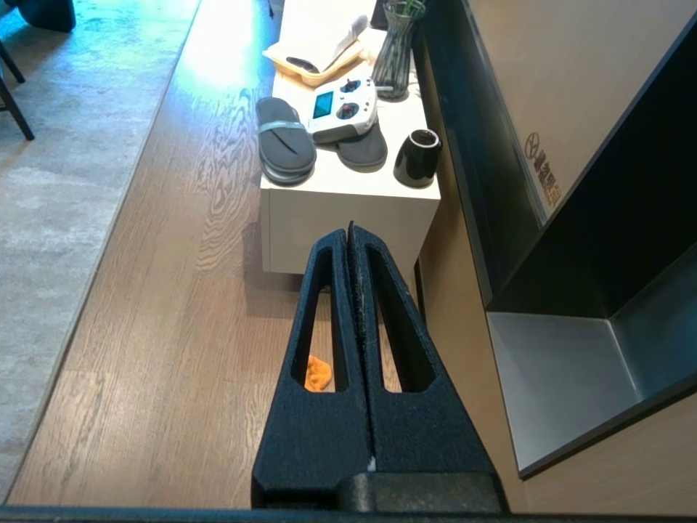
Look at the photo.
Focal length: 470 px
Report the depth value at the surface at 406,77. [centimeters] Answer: 119.0 cm.
